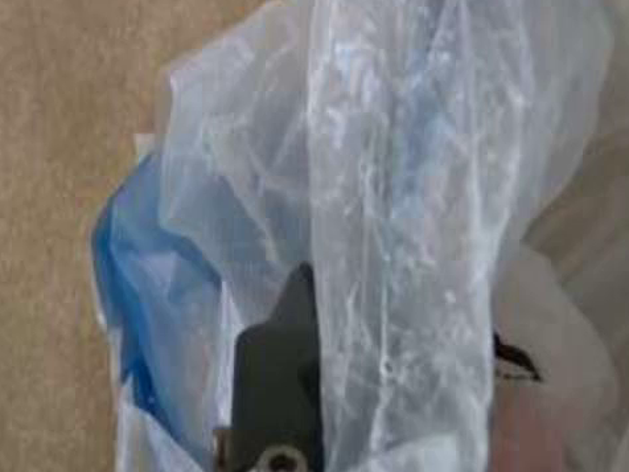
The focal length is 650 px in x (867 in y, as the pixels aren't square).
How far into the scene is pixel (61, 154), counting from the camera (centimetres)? Pixel (61, 154) sits about 61.2 centimetres away.
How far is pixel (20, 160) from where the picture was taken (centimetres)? Roughly 59.1 centimetres.
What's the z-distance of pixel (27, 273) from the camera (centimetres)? Roughly 54.4 centimetres from the viewpoint.
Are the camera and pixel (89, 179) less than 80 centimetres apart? Yes
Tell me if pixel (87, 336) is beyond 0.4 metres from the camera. Yes
